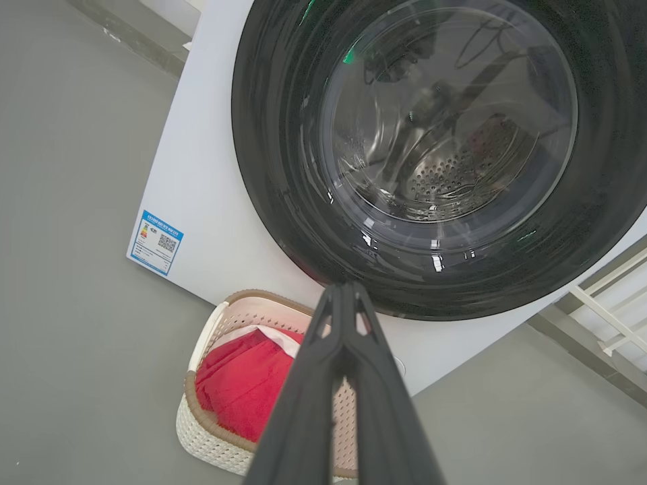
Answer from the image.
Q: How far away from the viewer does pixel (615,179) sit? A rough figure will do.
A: 12 inches.
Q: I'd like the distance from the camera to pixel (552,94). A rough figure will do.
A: I'd estimate 12 inches.
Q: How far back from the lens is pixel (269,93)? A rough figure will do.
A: 13 inches, roughly.
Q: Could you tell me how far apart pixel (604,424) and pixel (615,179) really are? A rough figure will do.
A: Roughly 43 inches.
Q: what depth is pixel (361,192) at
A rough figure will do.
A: The depth is 16 inches.
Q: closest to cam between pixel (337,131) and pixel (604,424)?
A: It looks like pixel (337,131) is nearer.
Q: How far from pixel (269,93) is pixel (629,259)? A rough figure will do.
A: About 44 inches.
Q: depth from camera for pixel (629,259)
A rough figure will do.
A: Maybe 35 inches.
